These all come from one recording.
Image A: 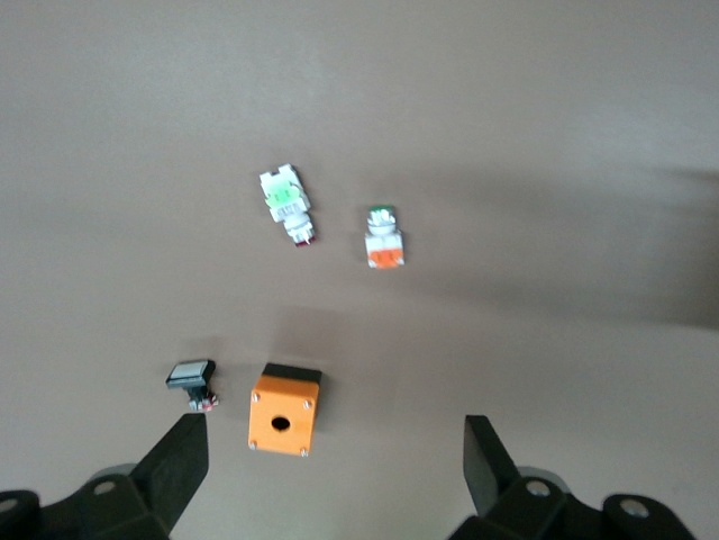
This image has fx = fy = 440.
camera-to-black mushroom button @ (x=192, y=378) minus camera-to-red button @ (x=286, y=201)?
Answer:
2.7 inches
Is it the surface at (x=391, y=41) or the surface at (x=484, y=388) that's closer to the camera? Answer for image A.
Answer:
the surface at (x=391, y=41)
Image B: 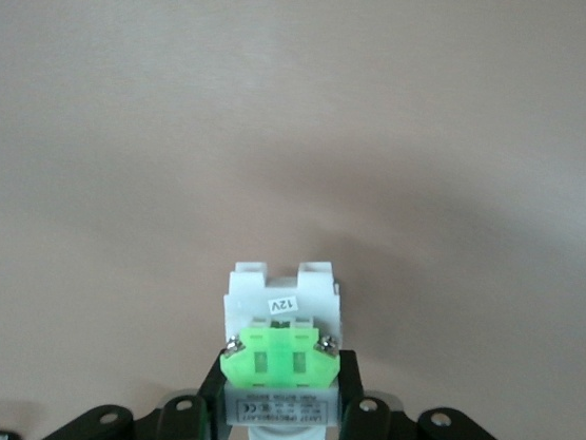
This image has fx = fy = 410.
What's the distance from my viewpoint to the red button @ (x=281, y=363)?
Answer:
5.1 inches
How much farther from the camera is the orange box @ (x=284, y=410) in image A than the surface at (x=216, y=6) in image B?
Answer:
9.0 inches
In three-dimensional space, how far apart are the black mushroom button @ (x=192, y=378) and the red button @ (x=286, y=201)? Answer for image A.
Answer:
9.6 inches
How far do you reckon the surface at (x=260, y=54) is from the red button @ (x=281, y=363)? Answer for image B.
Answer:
7.8 inches
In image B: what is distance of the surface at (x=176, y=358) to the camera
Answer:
12.2 inches
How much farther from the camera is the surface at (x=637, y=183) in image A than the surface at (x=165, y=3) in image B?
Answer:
7.8 inches
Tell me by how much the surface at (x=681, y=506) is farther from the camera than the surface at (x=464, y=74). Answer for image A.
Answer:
5.8 inches
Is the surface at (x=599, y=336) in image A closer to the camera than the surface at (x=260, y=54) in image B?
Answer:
no
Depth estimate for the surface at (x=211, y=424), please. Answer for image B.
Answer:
4.8 inches
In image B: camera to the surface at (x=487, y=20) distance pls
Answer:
9.5 inches
